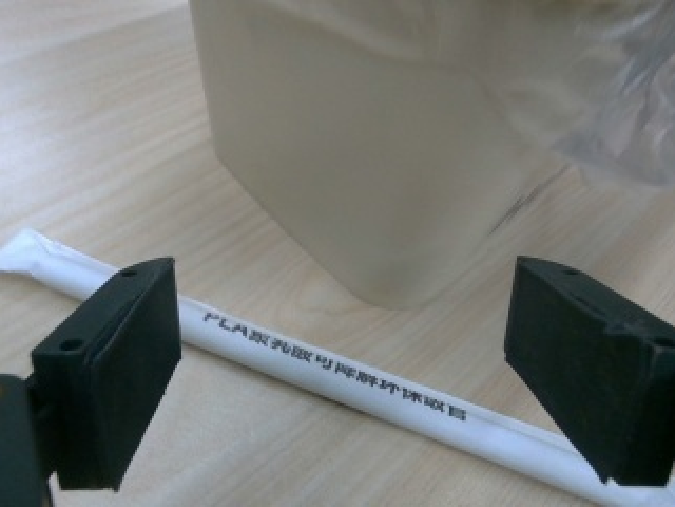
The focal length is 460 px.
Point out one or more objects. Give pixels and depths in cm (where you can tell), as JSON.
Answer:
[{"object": "wrapped straw", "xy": [328, 370], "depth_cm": 16.6}, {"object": "crumpled clear plastic film", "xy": [663, 96]}, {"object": "bin wall", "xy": [359, 159], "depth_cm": 14.0}]

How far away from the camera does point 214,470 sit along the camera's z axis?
15.0cm

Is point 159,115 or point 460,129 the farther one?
point 159,115

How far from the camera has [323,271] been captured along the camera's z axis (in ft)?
0.66

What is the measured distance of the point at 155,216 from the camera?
0.20 meters

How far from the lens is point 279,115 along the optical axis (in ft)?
0.52

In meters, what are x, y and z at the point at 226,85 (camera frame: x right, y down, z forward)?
(-0.044, -0.066, 0.177)

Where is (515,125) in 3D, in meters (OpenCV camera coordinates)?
(0.039, -0.028, 0.104)

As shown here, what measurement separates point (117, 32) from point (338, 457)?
10.80 inches

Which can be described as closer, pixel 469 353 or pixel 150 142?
pixel 469 353

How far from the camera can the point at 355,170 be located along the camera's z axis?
14.4 cm

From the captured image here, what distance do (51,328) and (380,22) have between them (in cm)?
15.7

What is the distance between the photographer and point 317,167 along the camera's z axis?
0.523 ft

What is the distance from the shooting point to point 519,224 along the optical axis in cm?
23.3

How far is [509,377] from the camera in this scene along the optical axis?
187 mm

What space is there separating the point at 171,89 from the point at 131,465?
19.5 centimetres

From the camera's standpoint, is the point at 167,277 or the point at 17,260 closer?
the point at 167,277

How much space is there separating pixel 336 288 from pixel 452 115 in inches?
4.10
